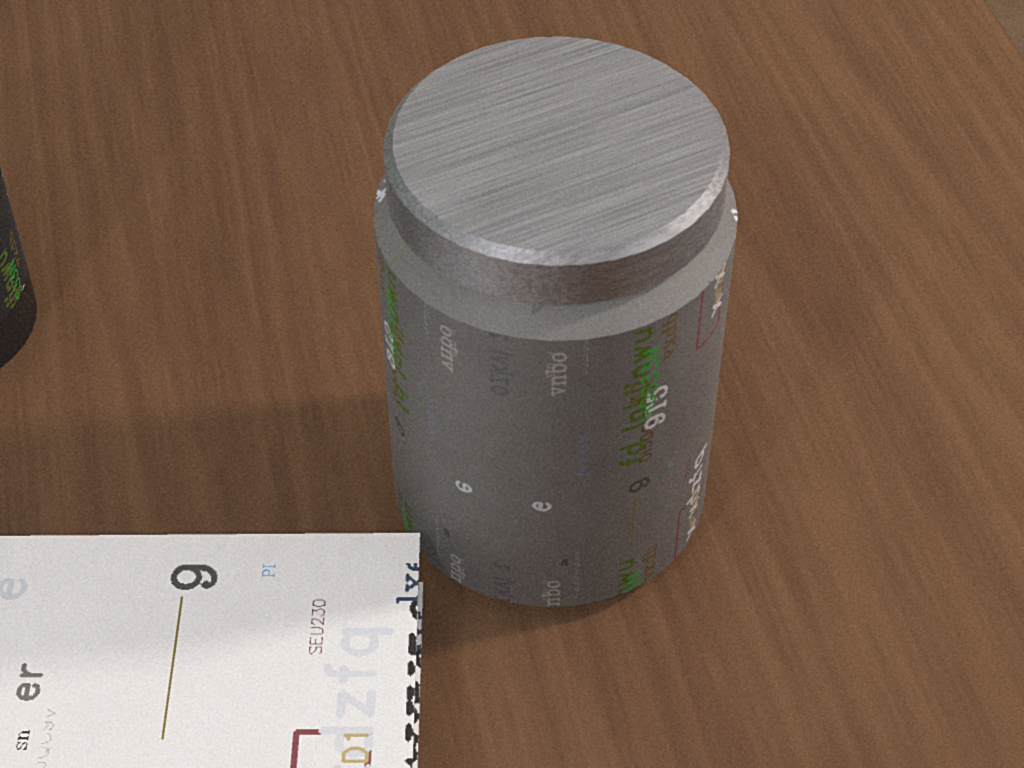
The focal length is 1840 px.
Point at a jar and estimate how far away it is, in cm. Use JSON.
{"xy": [553, 314], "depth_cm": 37.1}
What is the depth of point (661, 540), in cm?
43.7
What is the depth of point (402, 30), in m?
0.600
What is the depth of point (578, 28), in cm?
60.0
